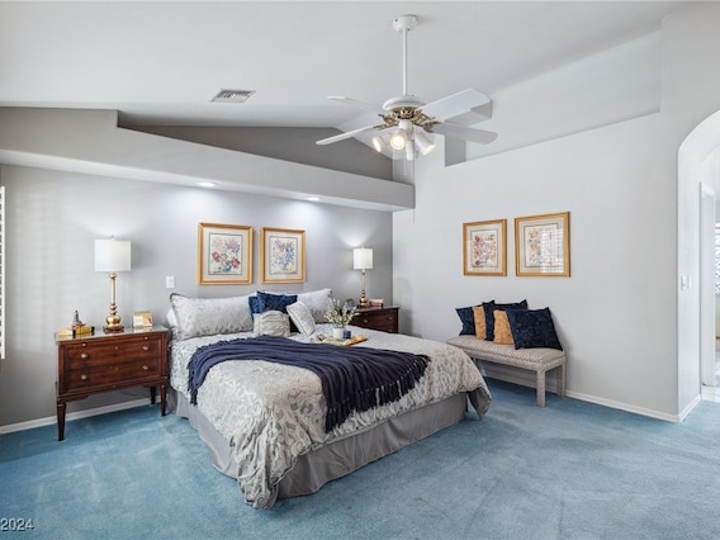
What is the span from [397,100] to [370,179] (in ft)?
9.68

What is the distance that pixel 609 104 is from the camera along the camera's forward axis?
414 centimetres

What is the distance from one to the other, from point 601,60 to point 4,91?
516cm

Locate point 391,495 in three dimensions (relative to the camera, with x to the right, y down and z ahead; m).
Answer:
(0.19, 1.35, 2.48)

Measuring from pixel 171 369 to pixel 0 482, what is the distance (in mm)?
1386

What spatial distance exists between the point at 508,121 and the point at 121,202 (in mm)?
4367

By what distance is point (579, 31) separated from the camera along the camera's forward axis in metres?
3.52

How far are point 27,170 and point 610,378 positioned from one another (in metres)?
5.64

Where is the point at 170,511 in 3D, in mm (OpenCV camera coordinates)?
(-1062, 1355, 2337)

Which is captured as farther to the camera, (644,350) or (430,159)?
(430,159)

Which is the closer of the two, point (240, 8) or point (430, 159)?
point (240, 8)

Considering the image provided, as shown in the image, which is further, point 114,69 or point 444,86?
point 444,86

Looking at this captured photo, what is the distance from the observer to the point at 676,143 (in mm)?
3462

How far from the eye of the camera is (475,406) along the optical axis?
11.9 ft

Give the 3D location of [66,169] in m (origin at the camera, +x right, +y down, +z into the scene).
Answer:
(-2.60, -0.90, 3.72)

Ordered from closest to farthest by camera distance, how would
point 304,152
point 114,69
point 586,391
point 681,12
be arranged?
1. point 114,69
2. point 681,12
3. point 586,391
4. point 304,152

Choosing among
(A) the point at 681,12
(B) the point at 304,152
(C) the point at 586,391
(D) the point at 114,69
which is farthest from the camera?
(B) the point at 304,152

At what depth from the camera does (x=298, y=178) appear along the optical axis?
15.8ft

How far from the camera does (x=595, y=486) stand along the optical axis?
253 centimetres

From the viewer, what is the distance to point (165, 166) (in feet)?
12.7

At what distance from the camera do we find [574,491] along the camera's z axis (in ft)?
8.12

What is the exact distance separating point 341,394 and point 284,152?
3385 millimetres

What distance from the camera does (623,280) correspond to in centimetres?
387
